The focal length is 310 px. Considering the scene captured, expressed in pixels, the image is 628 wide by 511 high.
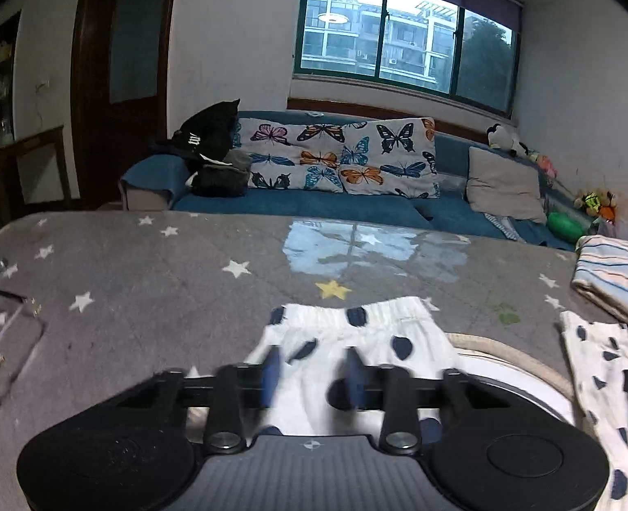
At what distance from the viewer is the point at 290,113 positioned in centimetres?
157.4

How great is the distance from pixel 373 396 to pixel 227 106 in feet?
5.63

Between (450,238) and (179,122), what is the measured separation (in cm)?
187.6

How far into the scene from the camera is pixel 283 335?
16.5 centimetres

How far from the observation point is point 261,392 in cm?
9.1

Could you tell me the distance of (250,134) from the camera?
5.015 feet

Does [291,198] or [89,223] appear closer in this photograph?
[89,223]

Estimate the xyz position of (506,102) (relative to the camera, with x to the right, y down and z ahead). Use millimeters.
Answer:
(1758, -1451, 2112)

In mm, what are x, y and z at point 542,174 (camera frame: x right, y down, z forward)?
(1571, -596, 1595)

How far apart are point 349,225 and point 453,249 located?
0.405 ft

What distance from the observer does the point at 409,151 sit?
1.57 meters

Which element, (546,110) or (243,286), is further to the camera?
(546,110)

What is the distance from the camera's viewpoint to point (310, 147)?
5.045 feet

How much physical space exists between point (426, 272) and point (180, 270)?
21.9cm

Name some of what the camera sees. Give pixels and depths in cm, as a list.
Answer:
- grey star-patterned table (148, 278): 22.3 cm

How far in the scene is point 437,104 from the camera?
2.08 metres

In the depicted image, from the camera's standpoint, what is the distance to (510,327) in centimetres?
20.6

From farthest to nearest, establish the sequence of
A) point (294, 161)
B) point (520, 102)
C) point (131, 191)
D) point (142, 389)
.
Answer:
point (520, 102) → point (294, 161) → point (131, 191) → point (142, 389)
